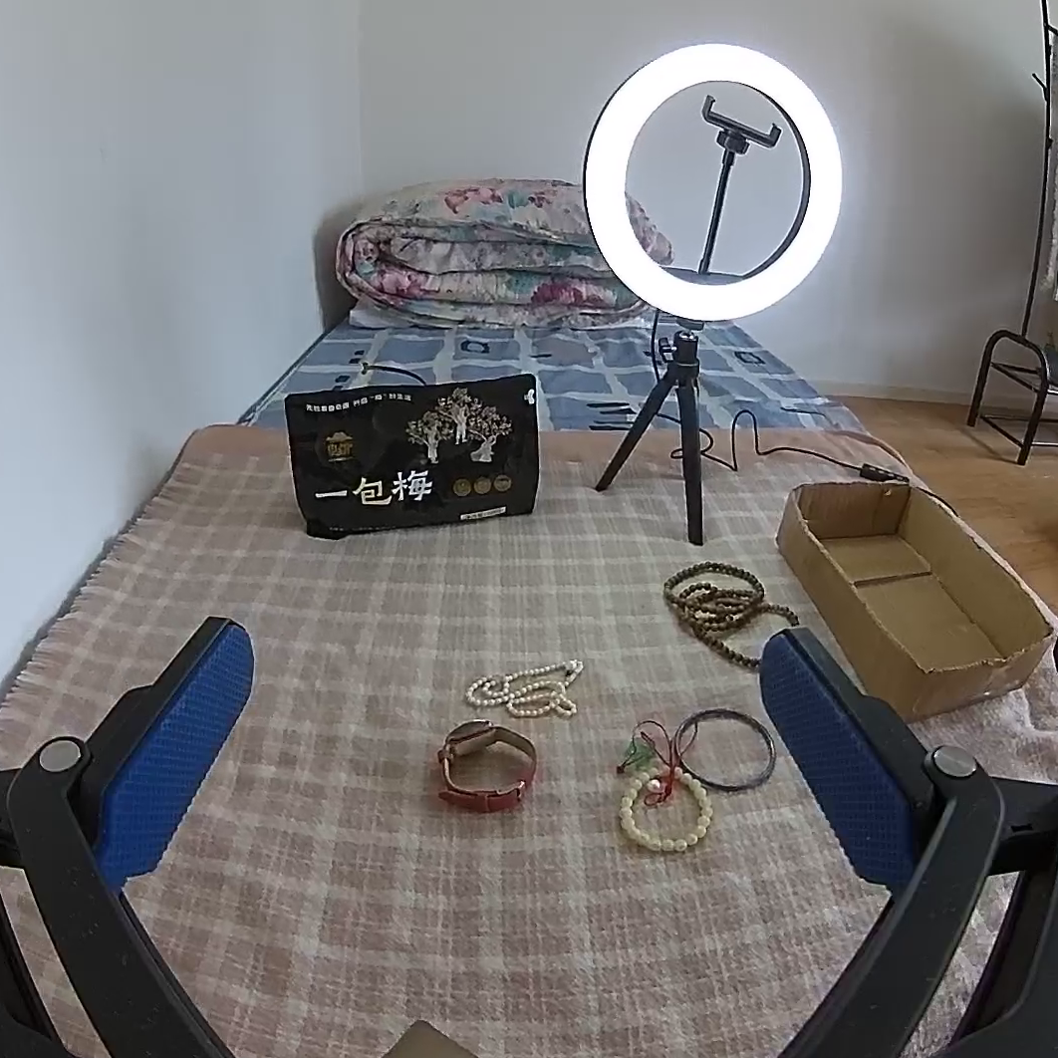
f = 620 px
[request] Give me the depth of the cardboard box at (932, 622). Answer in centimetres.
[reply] About 43.2 centimetres
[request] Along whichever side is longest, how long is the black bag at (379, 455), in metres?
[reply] About 0.233 metres
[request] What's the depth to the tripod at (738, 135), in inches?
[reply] About 17.6 inches
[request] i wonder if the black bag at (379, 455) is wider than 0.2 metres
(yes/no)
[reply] No
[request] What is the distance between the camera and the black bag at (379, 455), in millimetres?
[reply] About 563 millimetres
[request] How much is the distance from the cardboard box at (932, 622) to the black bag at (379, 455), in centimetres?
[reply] About 53.4 centimetres
